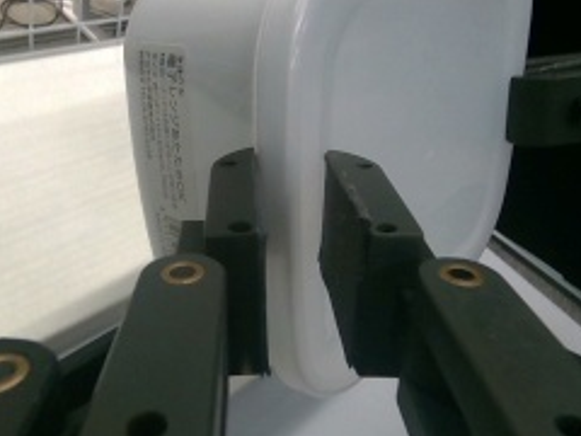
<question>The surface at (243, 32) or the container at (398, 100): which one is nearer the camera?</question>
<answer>surface at (243, 32)</answer>
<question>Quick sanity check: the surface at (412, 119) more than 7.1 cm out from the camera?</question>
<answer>yep</answer>
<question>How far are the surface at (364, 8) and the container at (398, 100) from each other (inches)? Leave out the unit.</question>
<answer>1.7</answer>
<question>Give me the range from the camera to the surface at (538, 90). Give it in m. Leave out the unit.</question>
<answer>0.178</answer>
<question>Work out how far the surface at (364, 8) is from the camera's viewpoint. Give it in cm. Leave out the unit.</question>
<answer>12.8</answer>
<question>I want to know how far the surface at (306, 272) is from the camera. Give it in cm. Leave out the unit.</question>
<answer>12.7</answer>
